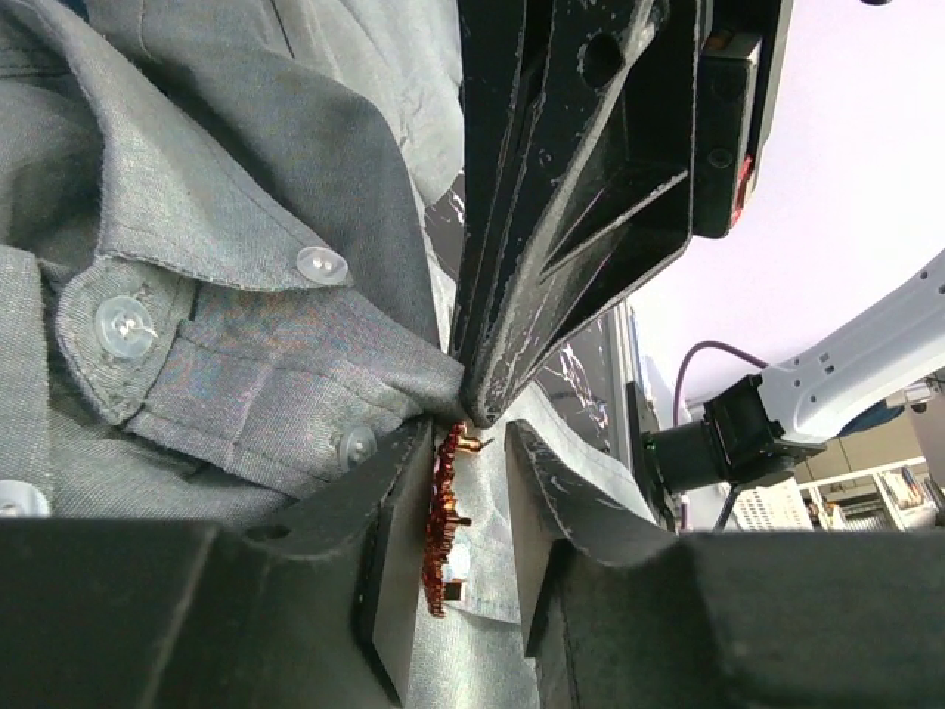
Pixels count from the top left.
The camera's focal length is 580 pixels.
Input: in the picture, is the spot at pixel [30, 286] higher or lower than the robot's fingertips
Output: higher
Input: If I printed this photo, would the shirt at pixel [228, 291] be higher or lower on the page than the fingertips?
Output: higher
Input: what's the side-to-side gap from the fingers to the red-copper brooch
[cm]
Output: left 0.5
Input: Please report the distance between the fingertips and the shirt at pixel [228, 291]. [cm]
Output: 6.7
